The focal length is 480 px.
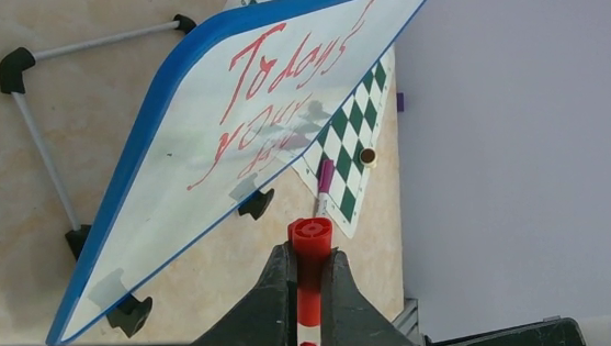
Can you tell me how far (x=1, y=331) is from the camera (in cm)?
24.0

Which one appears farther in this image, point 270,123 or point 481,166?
point 481,166

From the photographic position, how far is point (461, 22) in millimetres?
774

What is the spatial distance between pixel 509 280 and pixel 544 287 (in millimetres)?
53

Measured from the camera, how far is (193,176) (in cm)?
21.1

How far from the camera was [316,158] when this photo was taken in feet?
1.776

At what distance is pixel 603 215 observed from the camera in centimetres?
69.5

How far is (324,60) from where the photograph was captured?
24.8 cm

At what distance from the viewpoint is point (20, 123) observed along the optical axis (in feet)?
0.838

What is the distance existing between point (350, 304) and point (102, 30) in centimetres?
27.1

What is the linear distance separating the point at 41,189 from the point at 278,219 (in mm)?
242

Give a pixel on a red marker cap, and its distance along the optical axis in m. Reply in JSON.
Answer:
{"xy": [310, 238], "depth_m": 0.132}

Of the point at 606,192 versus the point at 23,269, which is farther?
the point at 606,192

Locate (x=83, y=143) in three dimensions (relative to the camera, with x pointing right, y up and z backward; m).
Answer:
(-0.134, 0.018, -0.288)

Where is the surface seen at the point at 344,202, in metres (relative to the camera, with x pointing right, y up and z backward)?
(0.050, -0.038, -0.601)

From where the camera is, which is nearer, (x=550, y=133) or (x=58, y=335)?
(x=58, y=335)

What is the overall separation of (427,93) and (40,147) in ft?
2.175

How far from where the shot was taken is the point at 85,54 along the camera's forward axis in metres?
0.291
